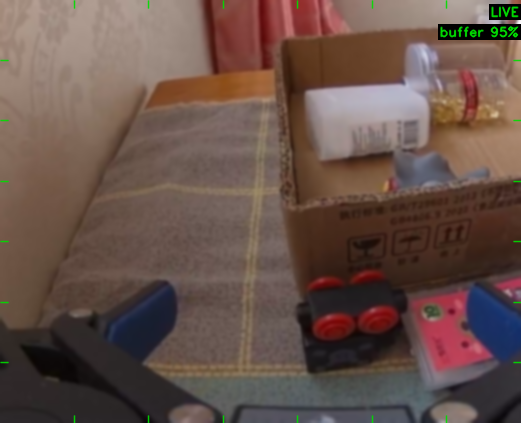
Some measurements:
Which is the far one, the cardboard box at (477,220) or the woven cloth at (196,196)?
The woven cloth

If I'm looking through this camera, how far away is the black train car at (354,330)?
20.4cm

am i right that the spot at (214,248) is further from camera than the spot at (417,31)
Nope

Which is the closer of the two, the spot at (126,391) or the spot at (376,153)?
The spot at (126,391)

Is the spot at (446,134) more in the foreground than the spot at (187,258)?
Nope

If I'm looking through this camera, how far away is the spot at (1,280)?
23.8cm

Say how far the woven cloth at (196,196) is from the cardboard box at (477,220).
20.3cm

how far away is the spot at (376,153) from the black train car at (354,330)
16.2cm

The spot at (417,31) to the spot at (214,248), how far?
28.0cm

